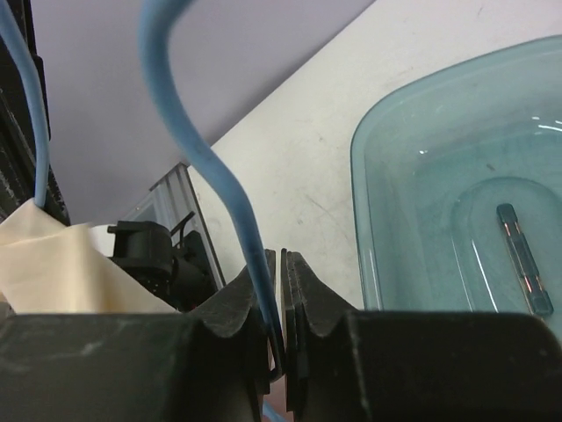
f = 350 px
[request] Give me the depth of the spot at <212, 76>. Measure in inches. Digits only.
[reply] 23.4
[request] Give me the depth of the spot at <519, 70>. Measure in inches. Digits only.
[reply] 13.0
[request] Give me the depth of the spot at <44, 294>. Measure in inches. Digits only.
[reply] 4.9
[request] Give me the depth of the spot at <486, 282>. Measure in inches. Digits only.
[reply] 12.4
[request] Give me the depth of the spot at <181, 88>. Measure in inches. Digits only.
[reply] 23.2
[request] Give me the depth of the spot at <365, 98>. Measure in inches. Digits only.
[reply] 20.0
